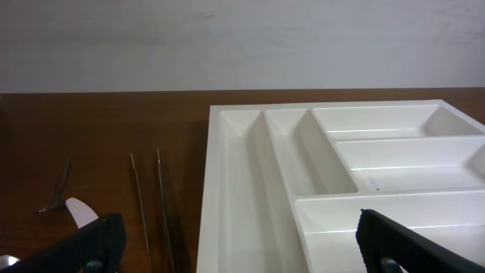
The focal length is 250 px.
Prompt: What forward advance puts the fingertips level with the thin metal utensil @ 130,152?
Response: Approximately 10.9 in.

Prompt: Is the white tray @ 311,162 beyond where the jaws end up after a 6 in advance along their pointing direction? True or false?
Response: true

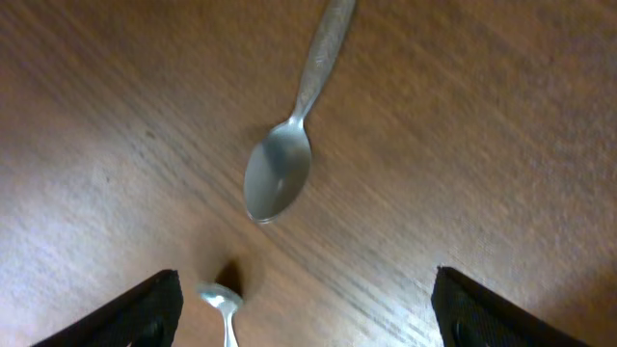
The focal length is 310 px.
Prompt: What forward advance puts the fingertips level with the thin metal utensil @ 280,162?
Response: Approximately 2.7 in.

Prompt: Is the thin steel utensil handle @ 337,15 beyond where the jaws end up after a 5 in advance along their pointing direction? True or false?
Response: false

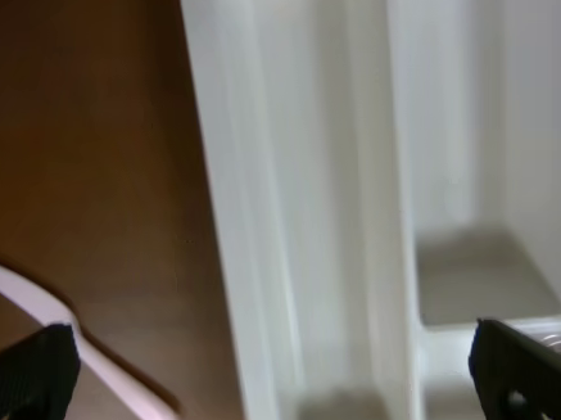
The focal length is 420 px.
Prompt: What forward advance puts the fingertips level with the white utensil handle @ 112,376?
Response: Approximately 5.2 in.

